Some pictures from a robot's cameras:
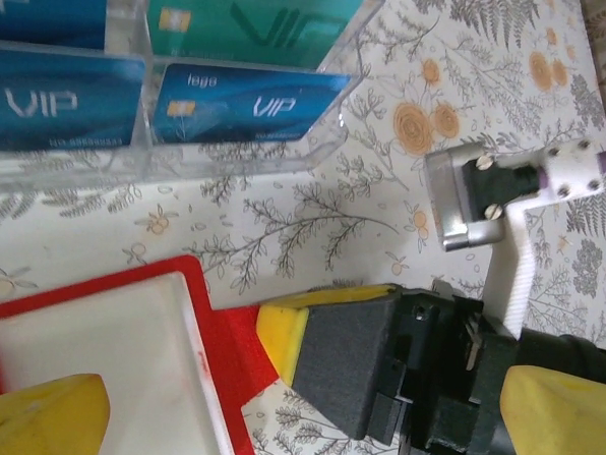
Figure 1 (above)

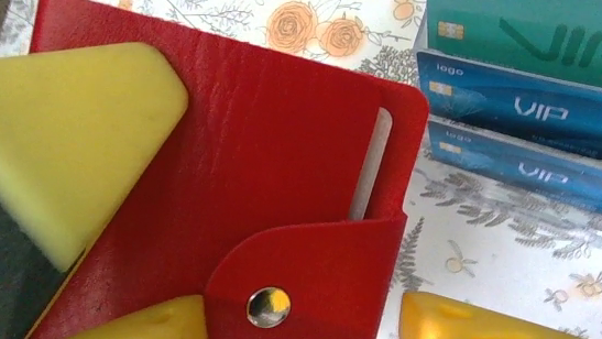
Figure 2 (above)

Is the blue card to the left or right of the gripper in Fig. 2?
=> Right
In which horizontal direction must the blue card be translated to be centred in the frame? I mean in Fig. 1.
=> Right
